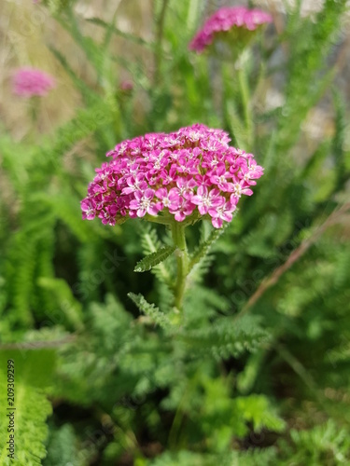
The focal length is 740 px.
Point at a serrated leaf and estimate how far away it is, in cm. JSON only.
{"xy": [205, 246], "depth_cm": 29.6}
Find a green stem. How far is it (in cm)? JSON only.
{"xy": [180, 262], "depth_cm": 30.5}
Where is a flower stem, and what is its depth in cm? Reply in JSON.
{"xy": [245, 101], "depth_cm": 41.5}
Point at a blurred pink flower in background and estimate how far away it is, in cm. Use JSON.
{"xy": [228, 23], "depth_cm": 39.6}
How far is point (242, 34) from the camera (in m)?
0.40
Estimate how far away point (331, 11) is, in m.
0.39
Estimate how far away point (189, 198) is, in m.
0.28
